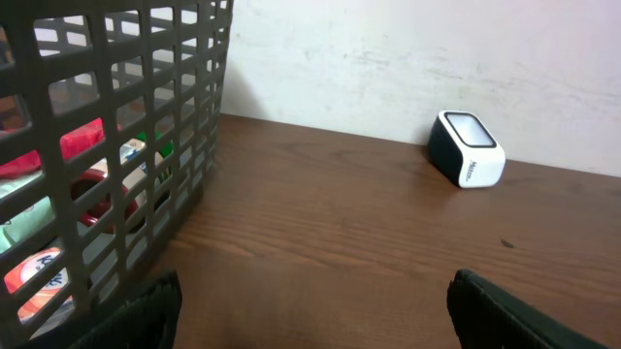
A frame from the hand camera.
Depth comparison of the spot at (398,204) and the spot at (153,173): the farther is the spot at (398,204).
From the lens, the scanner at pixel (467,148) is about 481 mm away.
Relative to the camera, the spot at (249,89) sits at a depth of 588 mm.
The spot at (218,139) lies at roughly 516 mm from the camera.
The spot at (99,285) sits 193 mm from the camera.
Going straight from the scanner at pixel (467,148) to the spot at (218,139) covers 393 mm.
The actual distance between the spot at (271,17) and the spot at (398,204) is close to 365 mm.
